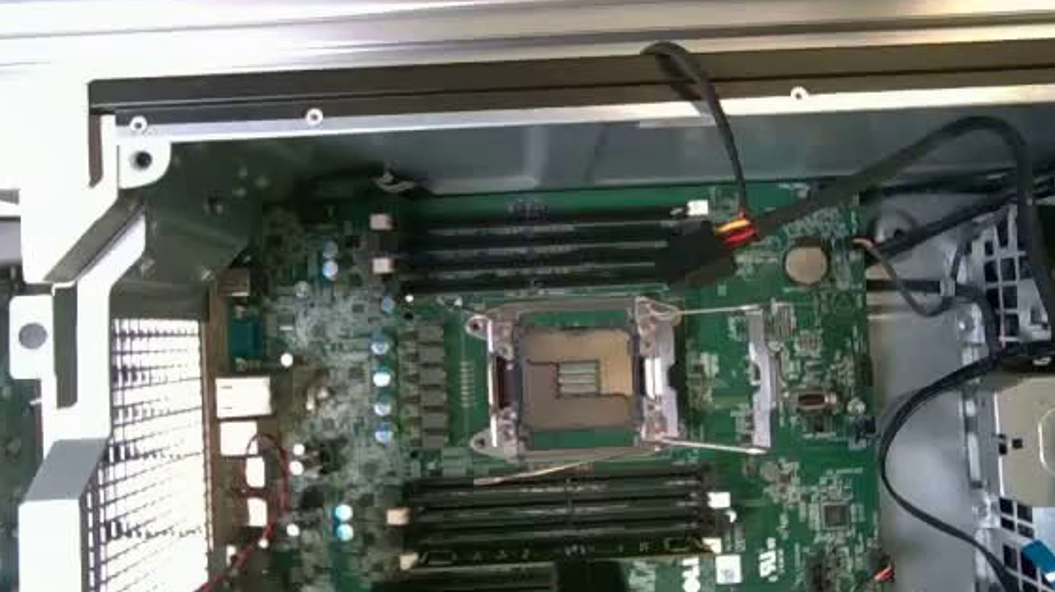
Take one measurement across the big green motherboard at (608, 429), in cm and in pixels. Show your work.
Actual size ≈ 28.3 cm
Endpoints: (280, 443), (872, 418)
Size in the image = √((872 − 280)² + (443 − 418)²) = 593 px
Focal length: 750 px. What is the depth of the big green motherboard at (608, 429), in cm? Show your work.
Distance = focal length × actual size / size in the image = 750 × 28.3 / 593 = 35.8 cm
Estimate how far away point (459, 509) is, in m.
0.35
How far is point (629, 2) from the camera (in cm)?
38.6
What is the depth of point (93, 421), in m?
0.22
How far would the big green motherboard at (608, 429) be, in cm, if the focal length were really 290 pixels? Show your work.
Distance = focal length × actual size / size in the image = 290 × 28.3 / 593 = 13.8 cm
